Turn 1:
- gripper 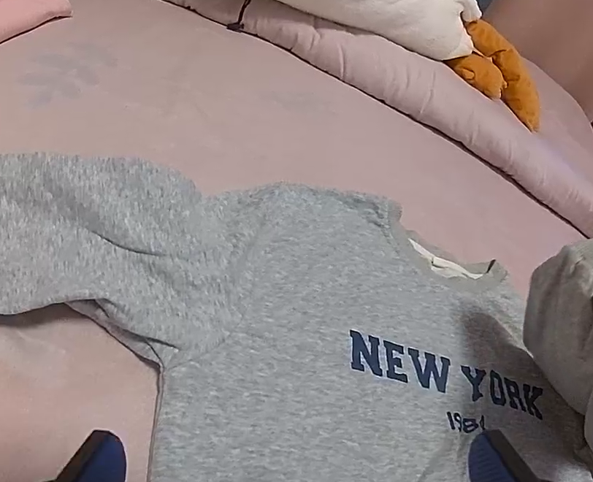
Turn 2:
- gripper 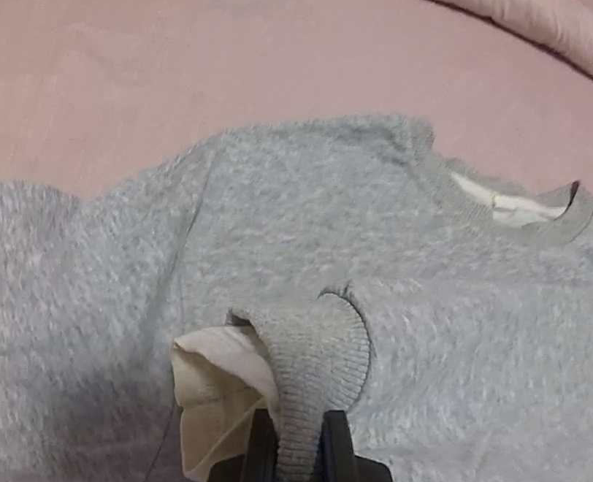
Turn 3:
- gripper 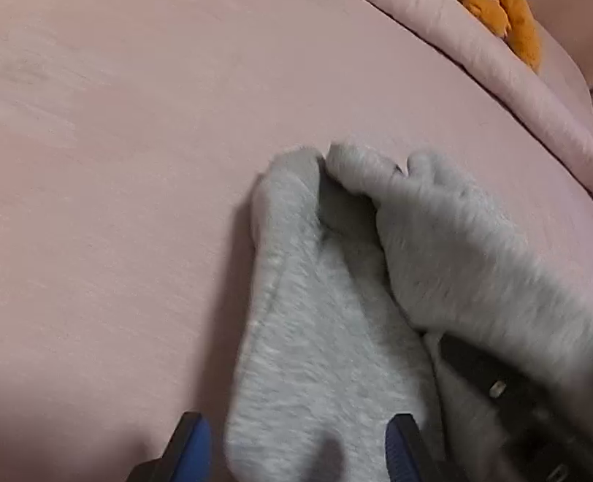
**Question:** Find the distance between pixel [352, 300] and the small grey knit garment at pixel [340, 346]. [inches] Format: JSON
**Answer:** {"estimate_in": 1.0}

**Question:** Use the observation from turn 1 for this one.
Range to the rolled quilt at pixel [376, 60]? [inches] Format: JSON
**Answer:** {"estimate_in": 24.5}

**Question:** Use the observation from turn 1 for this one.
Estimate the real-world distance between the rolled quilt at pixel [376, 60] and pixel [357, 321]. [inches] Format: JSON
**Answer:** {"estimate_in": 17.7}

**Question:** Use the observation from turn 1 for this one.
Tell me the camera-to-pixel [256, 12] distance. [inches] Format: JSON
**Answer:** {"estimate_in": 23.7}

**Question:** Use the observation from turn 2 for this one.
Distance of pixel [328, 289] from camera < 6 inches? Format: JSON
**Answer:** {"estimate": false}

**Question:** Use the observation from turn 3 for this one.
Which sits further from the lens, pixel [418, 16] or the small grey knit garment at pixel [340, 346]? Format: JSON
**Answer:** {"estimate": "pixel [418, 16]"}

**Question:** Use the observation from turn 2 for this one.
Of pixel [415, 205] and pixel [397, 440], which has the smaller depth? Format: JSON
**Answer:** {"estimate": "pixel [397, 440]"}

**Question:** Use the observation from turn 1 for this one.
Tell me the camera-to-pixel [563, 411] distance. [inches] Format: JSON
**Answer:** {"estimate_in": 14.2}

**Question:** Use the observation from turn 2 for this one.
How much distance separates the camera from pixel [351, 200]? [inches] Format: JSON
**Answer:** {"estimate_in": 8.8}

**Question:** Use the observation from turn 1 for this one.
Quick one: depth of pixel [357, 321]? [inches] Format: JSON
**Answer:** {"estimate_in": 12.7}

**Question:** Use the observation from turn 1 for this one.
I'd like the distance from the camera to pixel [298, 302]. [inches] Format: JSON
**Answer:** {"estimate_in": 12.2}

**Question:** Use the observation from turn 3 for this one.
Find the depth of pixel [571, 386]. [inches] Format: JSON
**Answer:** {"estimate_in": 5.8}

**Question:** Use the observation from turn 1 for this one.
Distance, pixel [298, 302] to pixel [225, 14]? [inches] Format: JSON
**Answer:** {"estimate_in": 19.4}

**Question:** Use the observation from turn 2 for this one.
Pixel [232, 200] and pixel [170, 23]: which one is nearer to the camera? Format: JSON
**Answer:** {"estimate": "pixel [232, 200]"}

